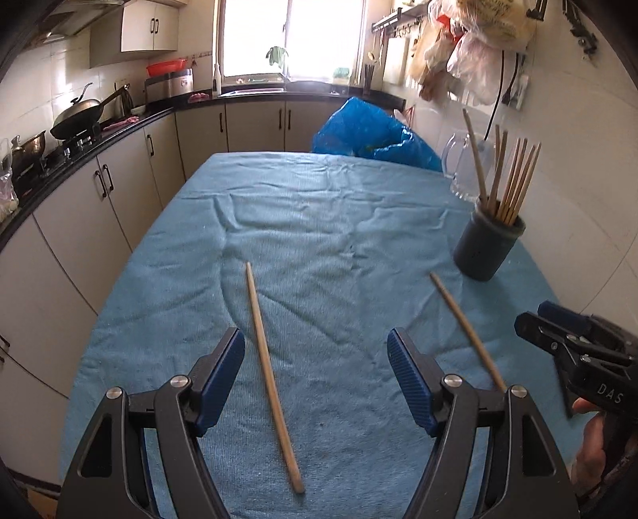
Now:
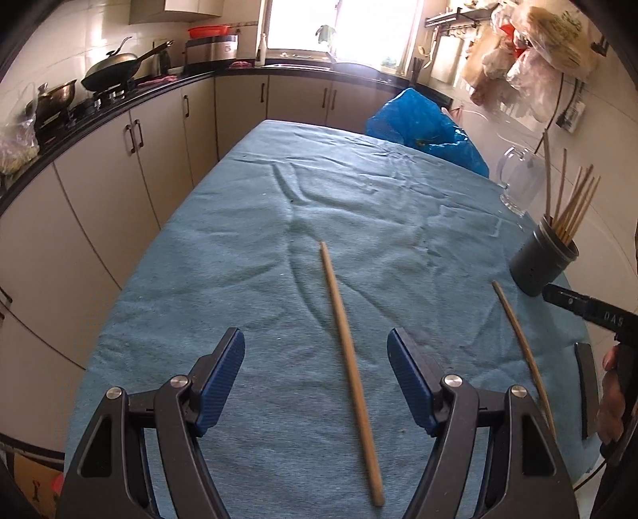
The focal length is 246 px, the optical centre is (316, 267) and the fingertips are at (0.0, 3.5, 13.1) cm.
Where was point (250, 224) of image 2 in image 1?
[191, 255]
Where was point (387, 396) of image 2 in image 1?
[303, 392]
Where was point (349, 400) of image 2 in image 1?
[266, 396]
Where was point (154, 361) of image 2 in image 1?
[119, 372]
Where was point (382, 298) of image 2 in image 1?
[301, 305]
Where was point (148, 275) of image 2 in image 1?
[113, 307]
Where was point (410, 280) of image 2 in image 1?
[332, 285]
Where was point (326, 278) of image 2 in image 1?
[249, 293]
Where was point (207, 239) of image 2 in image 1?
[157, 273]
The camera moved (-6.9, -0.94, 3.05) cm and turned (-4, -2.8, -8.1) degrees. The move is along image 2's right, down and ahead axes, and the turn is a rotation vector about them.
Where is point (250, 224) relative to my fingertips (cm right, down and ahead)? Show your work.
In image 1: (191, 255)
Lens distortion: too large to triangulate
Depth ≈ 25.9 cm
Right of the camera ≈ -7.2 cm
Down from the camera ≈ -4.7 cm
From the fingertips = (right, down, depth) - fingertips = (-7.2, -4.7, 25.9) - (0.0, 3.5, 13.1) = (-7.2, -8.2, 12.8) cm
Between the fingers? no
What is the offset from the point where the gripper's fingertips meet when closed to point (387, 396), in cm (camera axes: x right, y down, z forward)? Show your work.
In image 1: (303, 392)
Lens distortion: too large to triangulate
Depth ≈ 16.3 cm
Right of the camera ≈ 5.4 cm
Down from the camera ≈ 9.9 cm
From the fingertips = (right, down, depth) - fingertips = (5.4, 9.9, 16.3) - (0.0, 3.5, 13.1) = (5.4, 6.4, 3.2) cm
Between the fingers? no
